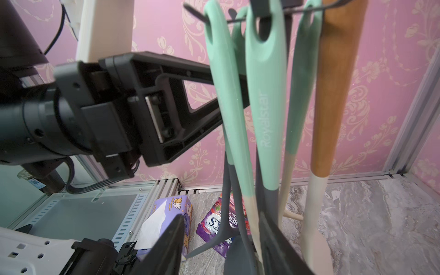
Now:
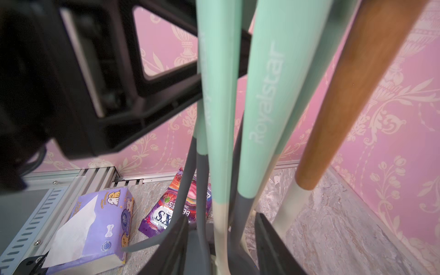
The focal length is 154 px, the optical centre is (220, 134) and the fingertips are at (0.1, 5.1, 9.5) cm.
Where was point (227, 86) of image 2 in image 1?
[237, 115]
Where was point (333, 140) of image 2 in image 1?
[329, 134]
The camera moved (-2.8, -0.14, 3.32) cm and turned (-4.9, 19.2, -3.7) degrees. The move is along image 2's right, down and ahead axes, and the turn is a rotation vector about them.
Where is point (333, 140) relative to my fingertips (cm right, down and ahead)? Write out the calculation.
In image 1: (329, 134)
Lens distortion: small
With the camera's turn undone = (329, 134) rotated by (4.9, -19.2, 3.7) degrees = (265, 126)
Parallax in x = 265 - 333 = -68 px
Pixels from centre = 265 - 220 = 45 px
Depth = (focal length × move right - pixels from centre × move ahead) / parallax = (154 × (-2.8) - 45 × 3.32) / (-68) = (-431.2 - 149.4) / (-68) = -580.6 / (-68) = 8.5 cm
Right of the camera = (x - centre x) × depth / focal length = (333 - 220) × 8.5 / 154 = 6.2 cm
Down from the camera = (y - centre y) × depth / focal length = (140 - 134) × 8.5 / 154 = 0.3 cm
From the fingertips = (right, down, depth) - fingertips = (6.2, 0.3, 8.5) - (0.1, 5.1, 9.5) = (6.1, -4.8, -1.0) cm
Between the fingers? no
